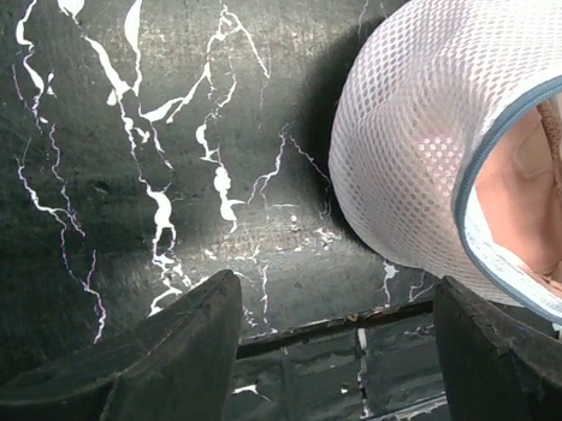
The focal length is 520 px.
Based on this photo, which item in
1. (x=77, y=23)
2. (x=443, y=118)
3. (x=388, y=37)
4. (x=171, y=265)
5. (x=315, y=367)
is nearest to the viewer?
(x=443, y=118)

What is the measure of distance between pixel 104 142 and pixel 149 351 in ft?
0.630

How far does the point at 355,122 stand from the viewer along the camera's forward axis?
23.7 cm

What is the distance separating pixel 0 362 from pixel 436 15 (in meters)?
0.259

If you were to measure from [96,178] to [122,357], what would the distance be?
0.626 feet

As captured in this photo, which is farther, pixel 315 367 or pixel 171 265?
pixel 315 367

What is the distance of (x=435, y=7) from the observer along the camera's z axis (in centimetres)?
22.4

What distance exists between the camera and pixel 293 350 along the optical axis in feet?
1.017

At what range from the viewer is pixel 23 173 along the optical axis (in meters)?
0.256

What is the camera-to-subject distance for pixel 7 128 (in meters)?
0.252

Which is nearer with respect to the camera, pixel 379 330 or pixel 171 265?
pixel 171 265

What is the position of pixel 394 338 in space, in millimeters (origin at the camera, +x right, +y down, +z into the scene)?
(74, 83, 330)

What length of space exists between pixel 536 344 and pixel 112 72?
0.761 feet

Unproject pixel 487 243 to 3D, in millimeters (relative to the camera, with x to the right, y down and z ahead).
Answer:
(79, 13, 190)

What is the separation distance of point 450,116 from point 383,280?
15.1cm

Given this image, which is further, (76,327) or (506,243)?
(506,243)

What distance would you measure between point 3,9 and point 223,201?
0.427ft

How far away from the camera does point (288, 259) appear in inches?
11.76

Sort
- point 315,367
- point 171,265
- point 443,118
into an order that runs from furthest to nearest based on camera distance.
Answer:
1. point 315,367
2. point 171,265
3. point 443,118

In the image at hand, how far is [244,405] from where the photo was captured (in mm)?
305

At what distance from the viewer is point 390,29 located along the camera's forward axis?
22.9cm

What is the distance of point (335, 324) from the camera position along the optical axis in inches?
12.38

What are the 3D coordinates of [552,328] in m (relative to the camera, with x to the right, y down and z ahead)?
(0.206, 0.090, 0.369)
